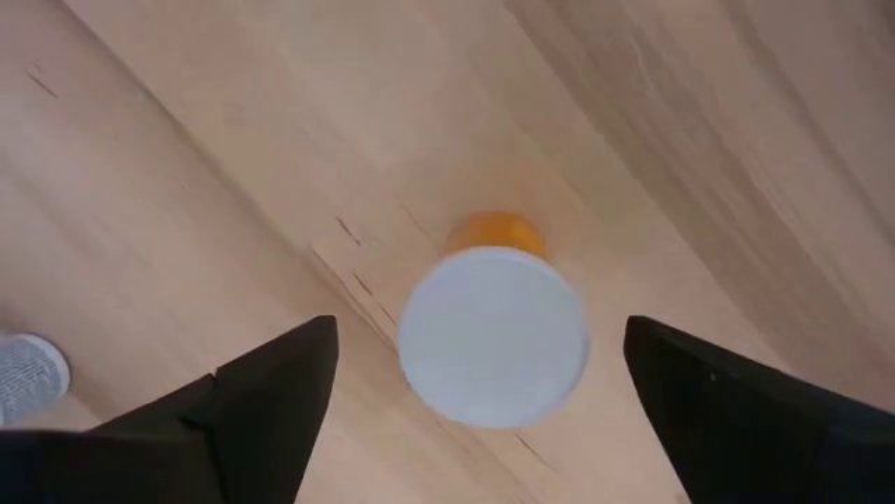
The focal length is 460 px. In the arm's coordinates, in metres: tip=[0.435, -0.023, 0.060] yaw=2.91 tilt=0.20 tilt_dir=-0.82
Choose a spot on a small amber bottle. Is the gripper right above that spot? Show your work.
Small amber bottle: at (492, 332)
Where the gripper would land: (489, 332)
Gap right in the picture ≈ 0.001 m
Gap up in the picture ≈ 0.003 m
Picture right, in the arm's axes = (cos(yaw), sin(yaw)) = (cos(2.91), sin(2.91)) = (-0.973, 0.230)
Picture up, in the arm's axes = (-sin(yaw), cos(yaw)) = (-0.230, -0.973)
Move = gap right · picture right + gap up · picture up = 0.001 · (-0.973, 0.230) + 0.003 · (-0.230, -0.973) = (-0.002, -0.003) m
Goal = tip + move = (0.435, -0.023) + (-0.002, -0.003) = (0.433, -0.026) m
Distance to move = √((-0.002)² + (-0.003)²) = 0.004 m
Lined up (within 0.02 m)? 0.004 < 0.02, so yes
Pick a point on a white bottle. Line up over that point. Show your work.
White bottle: at (28, 377)
Where the gripper would land: (489, 332)
Gap right in the picture ≈ -0.197 m
Gap up in the picture ≈ -0.053 m
Picture right, in the arm's axes = (cos(yaw), sin(yaw)) = (cos(2.91), sin(2.91)) = (-0.973, 0.230)
Picture up, in the arm's axes = (-sin(yaw), cos(yaw)) = (-0.230, -0.973)
Move = gap right · picture right + gap up · picture up = -0.197 · (-0.973, 0.230) + (-0.053) · (-0.230, -0.973) = (0.204, 0.006) m
Goal = tip + move = (0.435, -0.023) + (0.204, 0.006) = (0.639, -0.017) m
Distance to move = √(0.204² + 0.006²) = 0.204 m
Lined up to begin with (within 0.02 m)? 0.204 ≥ 0.02, so no
